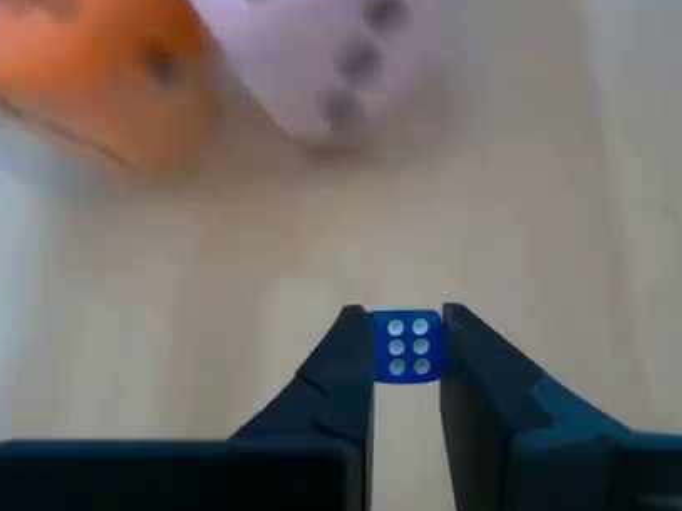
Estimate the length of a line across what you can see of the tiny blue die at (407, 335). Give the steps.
Actual size ~ 1.3 cm
Opposite edges: (407, 310), (407, 382)
Apparent size = 382 - 310 = 72 px
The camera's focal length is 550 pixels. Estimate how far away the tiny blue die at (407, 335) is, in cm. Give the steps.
Distance = focal length * actual size / apparent size = 550 * 1.3 / 72 = 9.9 cm
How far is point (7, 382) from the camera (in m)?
0.252
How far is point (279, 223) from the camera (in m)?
0.238
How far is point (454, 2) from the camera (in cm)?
25.9
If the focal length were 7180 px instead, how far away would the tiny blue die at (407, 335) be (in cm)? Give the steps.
Distance = focal length * actual size / apparent size = 7180 * 1.3 / 72 = 129.6 cm
